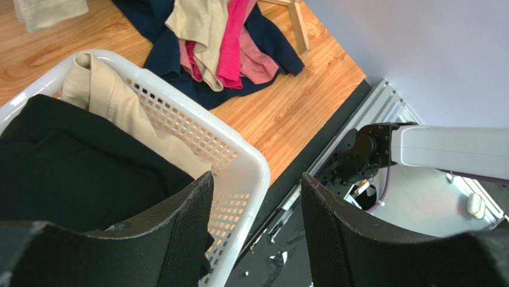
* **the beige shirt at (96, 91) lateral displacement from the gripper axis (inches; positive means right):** -6.9
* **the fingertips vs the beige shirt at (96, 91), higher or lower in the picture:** lower
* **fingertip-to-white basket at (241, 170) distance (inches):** 7.9
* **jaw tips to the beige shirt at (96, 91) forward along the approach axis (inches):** 5.4
